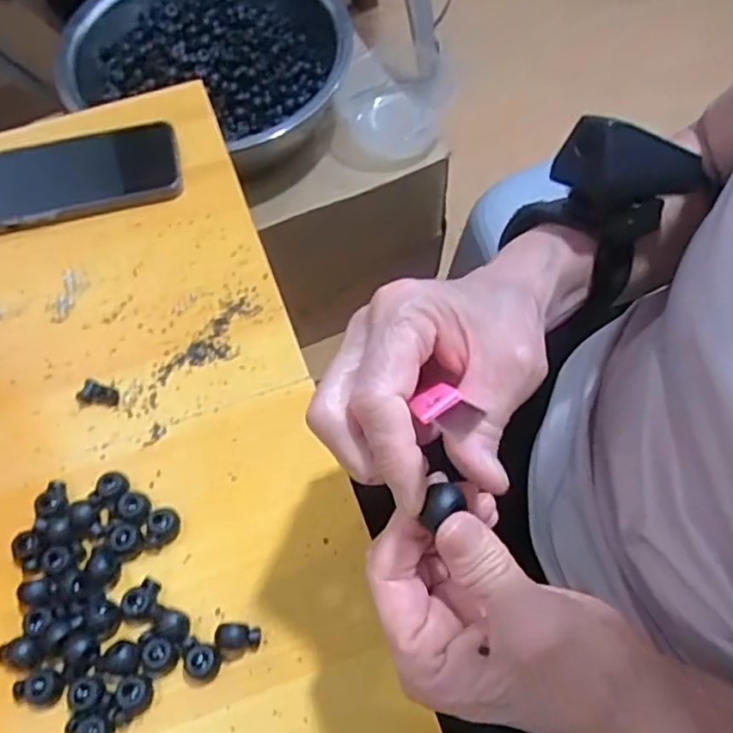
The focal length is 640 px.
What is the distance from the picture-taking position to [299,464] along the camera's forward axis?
365mm

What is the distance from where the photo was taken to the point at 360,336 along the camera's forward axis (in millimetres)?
243

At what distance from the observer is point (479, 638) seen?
0.214 m

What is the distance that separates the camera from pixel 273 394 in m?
0.392

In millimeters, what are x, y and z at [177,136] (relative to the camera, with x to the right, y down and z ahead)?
(-142, -171, 500)

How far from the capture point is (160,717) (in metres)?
0.305

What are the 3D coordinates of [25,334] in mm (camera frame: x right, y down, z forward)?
(-223, -20, 425)

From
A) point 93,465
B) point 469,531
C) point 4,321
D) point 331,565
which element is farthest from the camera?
point 4,321

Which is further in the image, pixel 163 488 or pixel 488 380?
pixel 163 488

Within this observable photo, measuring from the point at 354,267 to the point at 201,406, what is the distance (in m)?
0.544

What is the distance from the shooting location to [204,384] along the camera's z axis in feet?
1.308

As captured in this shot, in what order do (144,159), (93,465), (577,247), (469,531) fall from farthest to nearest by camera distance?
(144,159) > (93,465) > (577,247) > (469,531)

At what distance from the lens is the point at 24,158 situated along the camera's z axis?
496 millimetres

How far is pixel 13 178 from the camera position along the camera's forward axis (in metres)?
0.486

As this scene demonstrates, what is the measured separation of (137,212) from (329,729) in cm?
36.3

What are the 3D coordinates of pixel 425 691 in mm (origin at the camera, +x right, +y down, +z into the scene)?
(20, 111, 209)

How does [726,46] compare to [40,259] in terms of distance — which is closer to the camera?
[40,259]

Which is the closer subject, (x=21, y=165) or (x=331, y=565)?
(x=331, y=565)

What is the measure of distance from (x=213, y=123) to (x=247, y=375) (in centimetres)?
23.3

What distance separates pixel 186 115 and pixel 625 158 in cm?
36.0

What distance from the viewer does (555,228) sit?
30.6 centimetres

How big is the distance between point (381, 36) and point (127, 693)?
1.503 m

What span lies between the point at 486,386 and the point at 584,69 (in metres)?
1.401
